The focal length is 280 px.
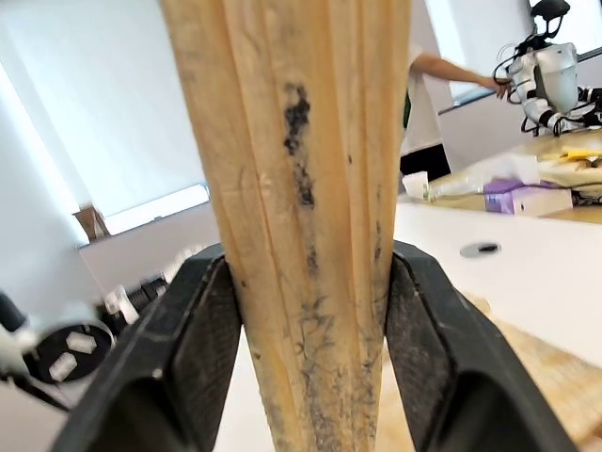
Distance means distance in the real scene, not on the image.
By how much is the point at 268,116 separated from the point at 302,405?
8.2 centimetres

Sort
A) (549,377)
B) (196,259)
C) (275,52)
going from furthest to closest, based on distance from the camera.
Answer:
(549,377), (196,259), (275,52)

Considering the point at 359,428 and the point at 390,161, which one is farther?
the point at 359,428

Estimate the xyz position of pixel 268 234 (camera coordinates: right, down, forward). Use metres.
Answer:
(-0.009, 0.000, 0.064)

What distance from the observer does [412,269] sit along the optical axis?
0.218 feet

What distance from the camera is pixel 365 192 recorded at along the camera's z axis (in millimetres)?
62

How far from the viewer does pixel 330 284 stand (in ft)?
0.231

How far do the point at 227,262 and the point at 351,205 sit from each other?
0.034 metres

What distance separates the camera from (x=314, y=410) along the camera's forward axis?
0.088 meters

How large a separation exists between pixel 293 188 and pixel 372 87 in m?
0.026

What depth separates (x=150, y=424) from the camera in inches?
2.09

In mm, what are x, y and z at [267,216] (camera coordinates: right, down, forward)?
(-9, -4, 63)

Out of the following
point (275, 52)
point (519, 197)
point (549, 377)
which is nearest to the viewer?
point (275, 52)

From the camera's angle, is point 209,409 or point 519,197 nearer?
point 209,409

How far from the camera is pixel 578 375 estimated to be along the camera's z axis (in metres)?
0.189

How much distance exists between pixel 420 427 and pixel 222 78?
83 mm

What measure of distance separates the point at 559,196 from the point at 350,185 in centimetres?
60.9

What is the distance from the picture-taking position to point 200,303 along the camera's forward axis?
60 millimetres

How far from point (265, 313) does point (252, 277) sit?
0.011 m

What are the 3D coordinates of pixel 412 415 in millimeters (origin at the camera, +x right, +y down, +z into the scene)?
(24, 41, 65)

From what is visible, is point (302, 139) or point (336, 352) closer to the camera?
point (302, 139)

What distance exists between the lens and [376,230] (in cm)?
6.6

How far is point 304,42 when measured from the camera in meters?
0.054
